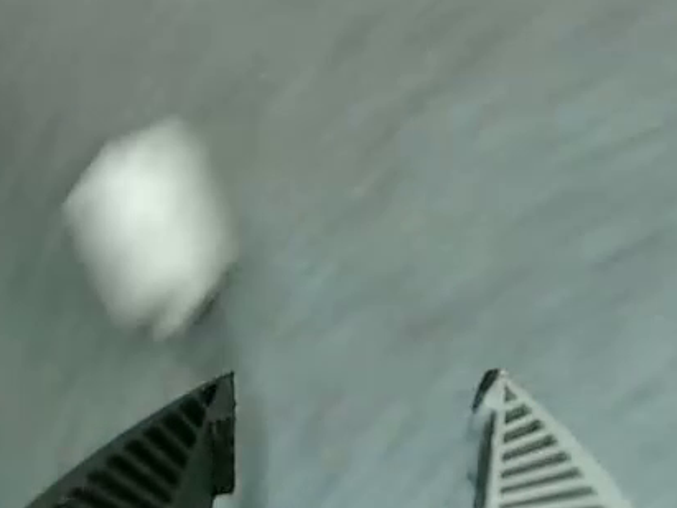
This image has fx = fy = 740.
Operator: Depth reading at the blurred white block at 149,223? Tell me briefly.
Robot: 9 inches.
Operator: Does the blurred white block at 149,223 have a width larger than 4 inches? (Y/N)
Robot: N.
